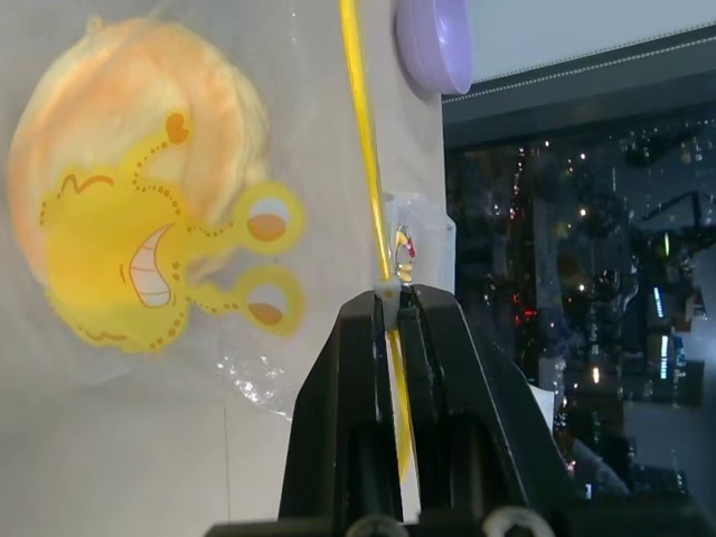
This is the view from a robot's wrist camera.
sensor-to-surface at x=404, y=231 distance:
0.42 metres.
the surface at x=433, y=257 vs the surface at x=599, y=72 nearer:
The surface at x=433, y=257.
the surface at x=168, y=304 depth value:
0.19 metres.
depth order the surface at x=441, y=19 vs the surface at x=27, y=269 - farther:
The surface at x=441, y=19.
